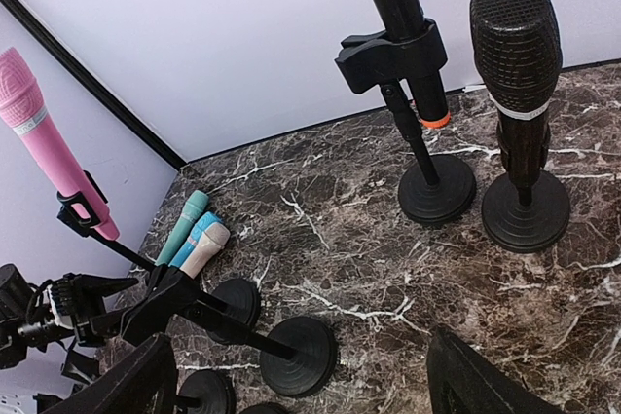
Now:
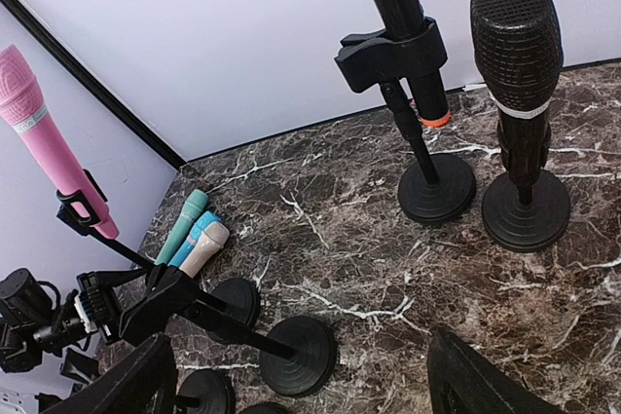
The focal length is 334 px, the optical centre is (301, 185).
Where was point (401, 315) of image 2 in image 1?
[401, 315]
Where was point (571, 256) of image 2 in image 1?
[571, 257]
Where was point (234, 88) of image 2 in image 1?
[234, 89]
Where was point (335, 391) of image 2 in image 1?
[335, 391]
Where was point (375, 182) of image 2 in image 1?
[375, 183]
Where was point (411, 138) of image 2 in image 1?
[411, 139]
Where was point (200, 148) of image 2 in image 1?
[201, 149]
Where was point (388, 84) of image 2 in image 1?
[389, 85]
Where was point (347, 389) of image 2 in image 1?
[347, 389]
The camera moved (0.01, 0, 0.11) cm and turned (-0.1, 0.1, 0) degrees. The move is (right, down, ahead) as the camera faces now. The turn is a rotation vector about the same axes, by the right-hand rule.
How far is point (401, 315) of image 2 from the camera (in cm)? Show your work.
Match in image 1: (401, 315)
Lens distortion: too large to triangulate
Depth ~ 35.3 cm
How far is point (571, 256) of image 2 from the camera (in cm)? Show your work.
Match in image 1: (571, 257)
Lens distortion: too large to triangulate
Depth ~ 27.0 cm
